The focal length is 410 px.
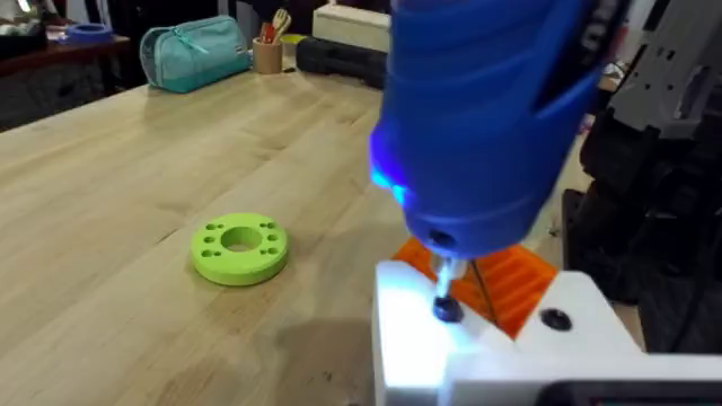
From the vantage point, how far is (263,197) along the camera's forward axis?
0.486 metres

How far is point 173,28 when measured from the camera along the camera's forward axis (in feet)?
2.356

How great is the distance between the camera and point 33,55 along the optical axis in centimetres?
120.4

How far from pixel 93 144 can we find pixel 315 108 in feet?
1.124

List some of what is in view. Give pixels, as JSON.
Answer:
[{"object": "blue screwdriver", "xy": [485, 124]}, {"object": "dark screw", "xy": [449, 309]}]

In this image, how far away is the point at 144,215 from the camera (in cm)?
43.4

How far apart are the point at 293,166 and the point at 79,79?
2.547 m

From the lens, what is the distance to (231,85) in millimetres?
772

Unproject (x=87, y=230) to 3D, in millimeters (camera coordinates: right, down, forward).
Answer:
(-266, 23, 404)

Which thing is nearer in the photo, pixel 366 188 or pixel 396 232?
pixel 396 232

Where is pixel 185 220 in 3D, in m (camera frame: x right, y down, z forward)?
(-0.182, 0.014, 0.434)

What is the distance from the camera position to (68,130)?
0.563 metres

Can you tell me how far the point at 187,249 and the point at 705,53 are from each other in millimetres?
475

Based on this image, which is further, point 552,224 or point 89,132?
point 89,132

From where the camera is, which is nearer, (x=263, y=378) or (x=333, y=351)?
(x=263, y=378)

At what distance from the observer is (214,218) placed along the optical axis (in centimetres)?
44.6

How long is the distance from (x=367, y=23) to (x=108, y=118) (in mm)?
529

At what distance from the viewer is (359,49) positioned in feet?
2.837
